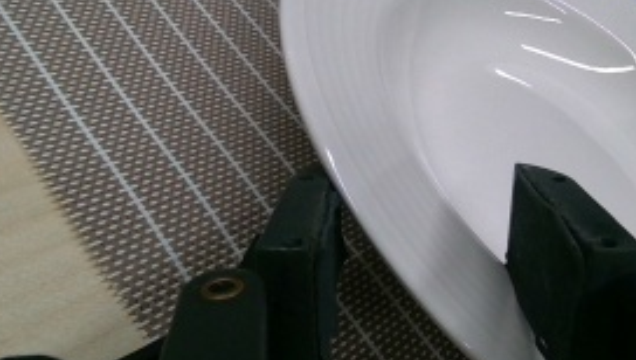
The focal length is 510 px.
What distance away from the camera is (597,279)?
0.220ft

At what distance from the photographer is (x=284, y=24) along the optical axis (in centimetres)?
10.0

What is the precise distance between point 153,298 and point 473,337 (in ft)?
0.212

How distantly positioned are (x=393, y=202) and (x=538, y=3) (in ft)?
0.473

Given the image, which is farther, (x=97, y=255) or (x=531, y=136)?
(x=531, y=136)

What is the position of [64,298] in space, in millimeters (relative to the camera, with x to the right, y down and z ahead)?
(-48, 23, 104)

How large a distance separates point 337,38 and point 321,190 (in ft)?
0.128

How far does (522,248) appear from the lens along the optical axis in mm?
89

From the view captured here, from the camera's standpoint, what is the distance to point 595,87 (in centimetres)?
19.7

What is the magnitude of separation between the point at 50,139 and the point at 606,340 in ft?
0.391

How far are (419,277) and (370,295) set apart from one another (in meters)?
0.040

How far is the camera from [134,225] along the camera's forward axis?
11.6cm

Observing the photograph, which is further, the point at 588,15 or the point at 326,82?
the point at 588,15

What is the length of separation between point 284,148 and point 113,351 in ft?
0.214

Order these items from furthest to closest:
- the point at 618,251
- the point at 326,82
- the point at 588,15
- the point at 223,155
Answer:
the point at 588,15 > the point at 223,155 > the point at 326,82 > the point at 618,251

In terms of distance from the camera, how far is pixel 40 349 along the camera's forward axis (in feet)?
0.319

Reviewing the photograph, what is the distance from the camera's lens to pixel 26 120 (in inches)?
4.84

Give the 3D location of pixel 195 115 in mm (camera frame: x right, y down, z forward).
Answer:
(-32, -17, 139)

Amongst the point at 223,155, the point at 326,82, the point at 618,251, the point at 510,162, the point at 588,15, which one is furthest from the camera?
the point at 588,15

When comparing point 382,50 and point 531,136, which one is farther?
point 531,136

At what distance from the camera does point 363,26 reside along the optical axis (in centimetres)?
12.6

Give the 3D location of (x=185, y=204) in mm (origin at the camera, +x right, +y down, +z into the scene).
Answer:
(-30, 6, 122)

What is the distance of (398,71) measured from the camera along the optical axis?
15.8cm
